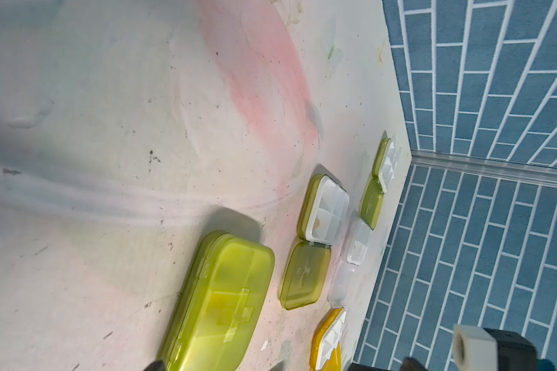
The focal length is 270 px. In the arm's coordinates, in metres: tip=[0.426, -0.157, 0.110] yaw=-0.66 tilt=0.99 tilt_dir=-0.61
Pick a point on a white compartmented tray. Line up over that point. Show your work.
White compartmented tray: at (324, 222)
Going straight down, the gripper lands at: (135, 269)
Error right in the image ≈ 0.189 m
Error up in the image ≈ -0.048 m, ignoring height (the point only appears above the landing spot because of the viewpoint)
Image right, in the arm's axes = (cos(yaw), sin(yaw)) = (cos(-0.66), sin(-0.66)) = (0.790, -0.613)
Image up, in the arm's axes = (-sin(yaw), cos(yaw)) = (0.613, 0.790)
Move = error right × image right + error up × image up = 0.189 × (0.790, -0.613) + (-0.048) × (0.613, 0.790) = (0.120, -0.154) m
New position = tip + move = (0.426, -0.157) + (0.120, -0.154) = (0.546, -0.311) m
Length of the move = √(0.120² + (-0.154)²) = 0.195 m
Lined up already (within 0.02 m)? 0.195 ≥ 0.02, so no
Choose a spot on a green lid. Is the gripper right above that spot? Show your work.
Green lid: at (218, 307)
Going straight down, the gripper lands at: (135, 269)
Error right in the image ≈ 0.036 m
Error up in the image ≈ -0.043 m
Image right, in the arm's axes = (cos(yaw), sin(yaw)) = (cos(-0.66), sin(-0.66)) = (0.790, -0.613)
Image up, in the arm's axes = (-sin(yaw), cos(yaw)) = (0.613, 0.790)
Move = error right × image right + error up × image up = 0.036 × (0.790, -0.613) + (-0.043) × (0.613, 0.790) = (0.002, -0.056) m
New position = tip + move = (0.426, -0.157) + (0.002, -0.056) = (0.428, -0.213) m
Length of the move = √(0.002² + (-0.056)²) = 0.056 m
Lined up (within 0.02 m)? 0.056 ≥ 0.02, so no
